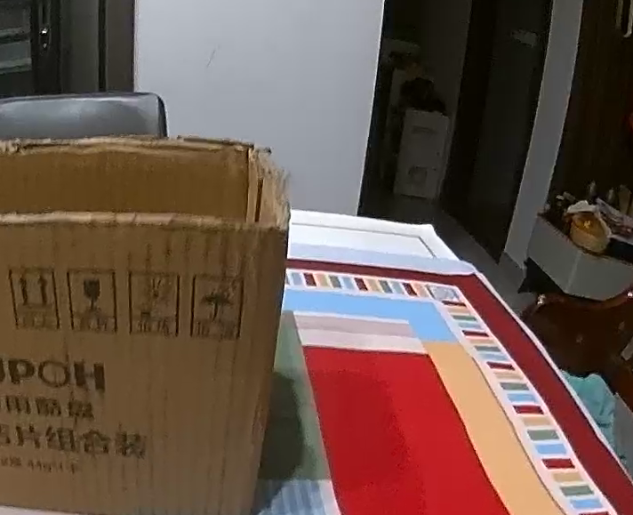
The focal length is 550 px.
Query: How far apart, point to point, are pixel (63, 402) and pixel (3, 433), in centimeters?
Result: The vector from pixel (63, 402) to pixel (3, 433) has a length of 3.6 cm.
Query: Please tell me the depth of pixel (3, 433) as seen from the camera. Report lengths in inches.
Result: Looking through the camera, pixel (3, 433) is about 7.5 in away.
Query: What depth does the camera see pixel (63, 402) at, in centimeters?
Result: The camera is separated from pixel (63, 402) by 18.6 cm.
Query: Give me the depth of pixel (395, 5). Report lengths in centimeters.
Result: The camera sees pixel (395, 5) at a depth of 360.0 cm.
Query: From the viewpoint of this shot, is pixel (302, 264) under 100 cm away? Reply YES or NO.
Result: YES
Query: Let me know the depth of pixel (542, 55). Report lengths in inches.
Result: From the viewpoint of this photo, pixel (542, 55) is 95.9 in away.
